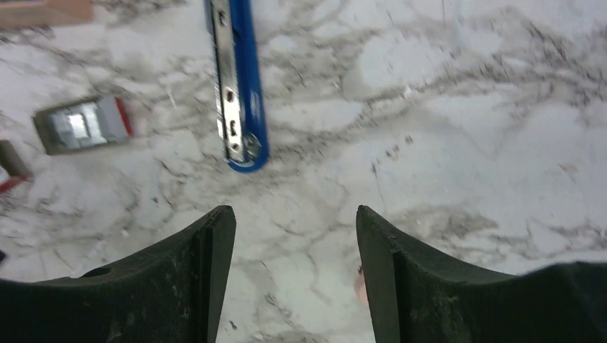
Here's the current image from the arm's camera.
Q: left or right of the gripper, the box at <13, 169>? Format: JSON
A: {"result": "left"}
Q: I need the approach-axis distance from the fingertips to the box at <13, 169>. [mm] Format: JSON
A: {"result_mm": 98}
